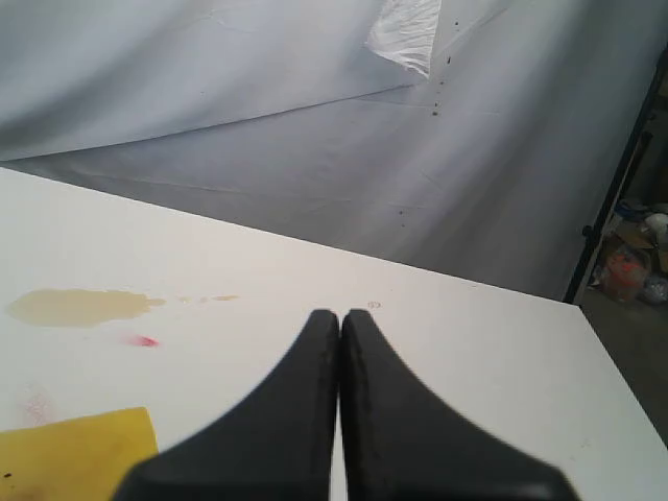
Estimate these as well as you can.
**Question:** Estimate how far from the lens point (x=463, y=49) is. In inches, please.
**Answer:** Approximately 45 in

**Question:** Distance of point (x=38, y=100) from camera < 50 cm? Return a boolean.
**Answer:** False

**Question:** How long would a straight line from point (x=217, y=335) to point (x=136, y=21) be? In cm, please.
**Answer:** Approximately 92 cm

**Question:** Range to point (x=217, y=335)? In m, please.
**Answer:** Approximately 0.48 m

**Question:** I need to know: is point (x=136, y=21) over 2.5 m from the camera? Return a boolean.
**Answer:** False

